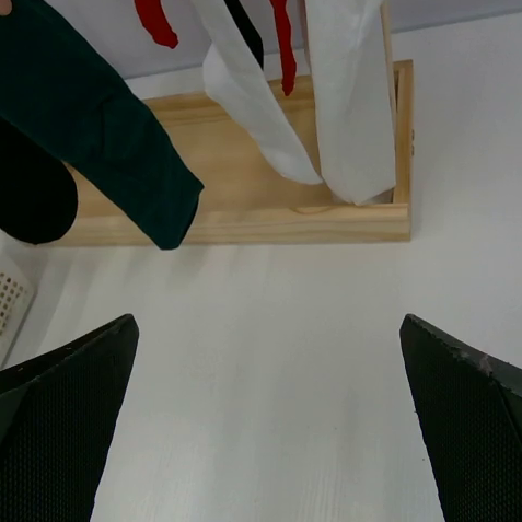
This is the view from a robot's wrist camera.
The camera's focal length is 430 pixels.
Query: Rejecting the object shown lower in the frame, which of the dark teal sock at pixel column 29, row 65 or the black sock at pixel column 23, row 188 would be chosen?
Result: the dark teal sock
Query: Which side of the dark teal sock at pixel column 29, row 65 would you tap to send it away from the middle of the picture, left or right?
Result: right
